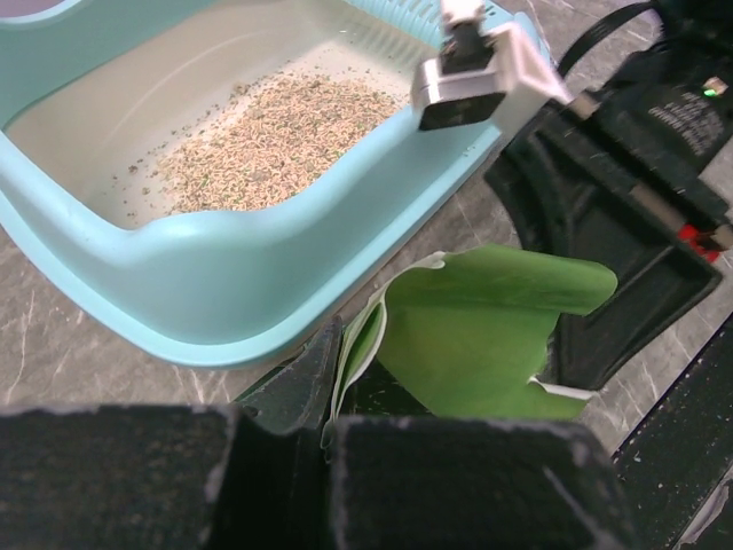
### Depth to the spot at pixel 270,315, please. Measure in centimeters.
27.5

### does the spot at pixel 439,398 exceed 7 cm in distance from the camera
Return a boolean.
True

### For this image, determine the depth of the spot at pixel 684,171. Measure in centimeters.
17.9

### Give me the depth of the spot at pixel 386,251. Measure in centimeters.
32.2

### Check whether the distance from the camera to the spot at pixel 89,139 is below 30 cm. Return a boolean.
False

